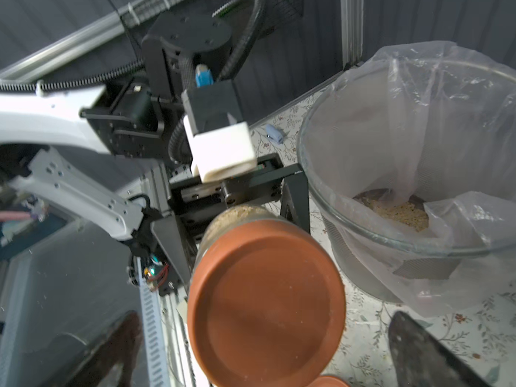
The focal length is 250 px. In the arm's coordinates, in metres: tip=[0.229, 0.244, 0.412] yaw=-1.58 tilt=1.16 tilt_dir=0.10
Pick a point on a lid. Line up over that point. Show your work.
Lid: pixel (267, 291)
Spot straight below the gripper: (286, 342)
Gap right in the picture ≈ -0.005 m
Gap up in the picture ≈ 0.018 m
Picture right, in the arm's axes = (cos(yaw), sin(yaw)) = (cos(-1.58), sin(-1.58)) = (-0.009, -1.000)
Picture up, in the arm's axes = (-sin(yaw), cos(yaw)) = (1.000, -0.009)
Move = gap right × picture right + gap up × picture up = -0.005 × (-0.009, -1.000) + 0.018 × (1.000, -0.009) = (0.018, 0.005) m
Target = tip + move = (0.229, 0.244) + (0.018, 0.005) = (0.247, 0.249) m
Length of the move = √(0.018² + 0.005²) = 0.019 m
Lined up before the move (within 0.02 m)? 0.019 < 0.02, so yes
